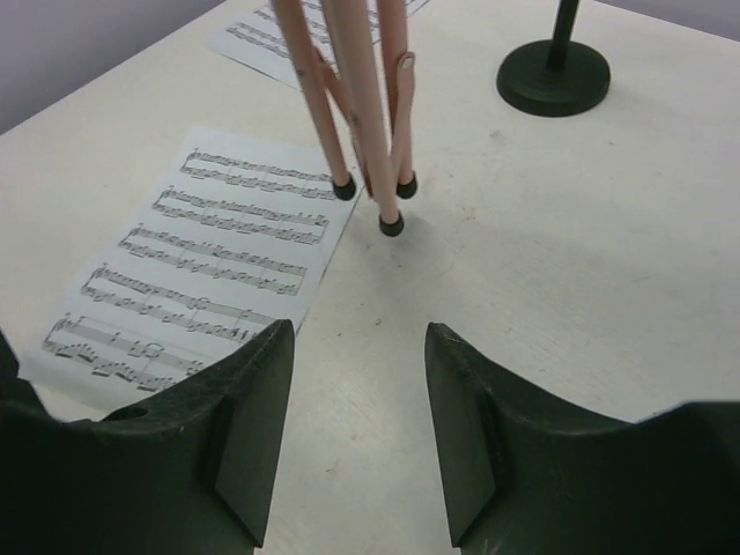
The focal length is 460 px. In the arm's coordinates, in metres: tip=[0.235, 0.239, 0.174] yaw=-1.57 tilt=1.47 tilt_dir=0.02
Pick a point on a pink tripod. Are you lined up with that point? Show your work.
Pink tripod: pixel (362, 104)
Spot straight below the gripper: (403, 456)
Error right in the picture: about 0.000 m
Error up in the picture: about 0.122 m
Picture right, in the arm's axes = (cos(yaw), sin(yaw)) = (cos(-1.57), sin(-1.57)) = (0.001, -1.000)
Picture up, in the arm's axes = (-sin(yaw), cos(yaw)) = (1.000, 0.001)
Move = error right * picture right + error up * picture up = 0.000 * (0.001, -1.000) + 0.122 * (1.000, 0.001) = (0.122, 0.000) m
New position = tip + move = (0.235, 0.239) + (0.122, 0.000) = (0.357, 0.239) m
Distance to move = sqrt(0.122^2 + 0.000^2) = 0.122 m
Lined up (within 0.02 m)? 0.122 >= 0.02, so no
